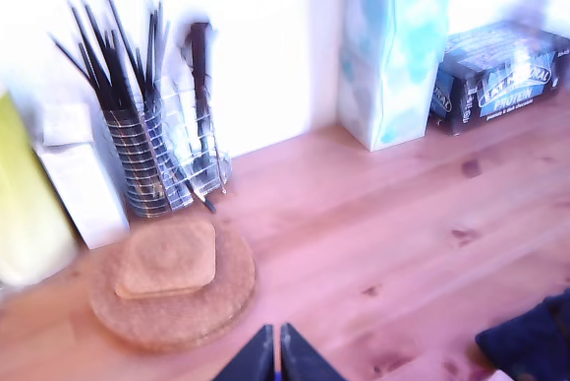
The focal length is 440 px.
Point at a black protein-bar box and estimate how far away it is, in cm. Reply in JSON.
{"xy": [503, 66], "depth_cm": 66.2}
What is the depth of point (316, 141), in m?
0.726
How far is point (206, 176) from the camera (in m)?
0.634
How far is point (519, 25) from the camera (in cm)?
75.9
